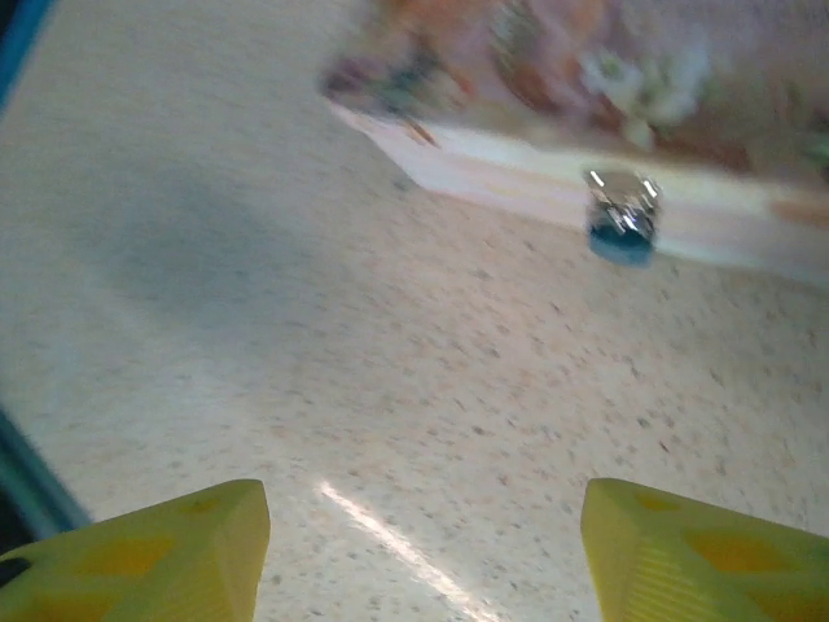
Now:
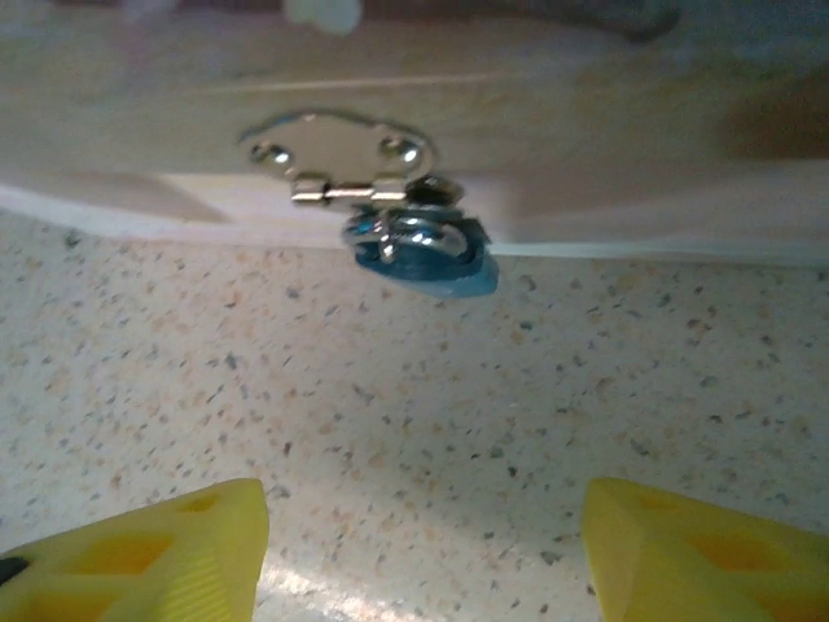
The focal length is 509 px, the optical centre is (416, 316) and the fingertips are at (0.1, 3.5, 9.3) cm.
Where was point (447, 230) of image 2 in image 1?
[645, 222]
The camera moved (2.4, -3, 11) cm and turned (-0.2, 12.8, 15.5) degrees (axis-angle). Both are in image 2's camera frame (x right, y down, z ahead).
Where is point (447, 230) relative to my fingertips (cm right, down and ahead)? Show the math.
Same point in image 1: (645, 222)
Lens distortion: too large to triangulate
Estimated depth ≈ 8.2 cm
Right of the camera = (x - centre x) * depth / focal length = (447 - 416) * 8.2 / 509 = 0.5 cm
Down from the camera = (y - centre y) * depth / focal length = (230 - 316) * 8.2 / 509 = -1.4 cm
From the fingertips = (right, down, depth) - fingertips = (0.5, -1.4, 8.2) - (0.1, 3.5, 9.3) = (0.4, -4.9, -1.1) cm
Between the fingers? no
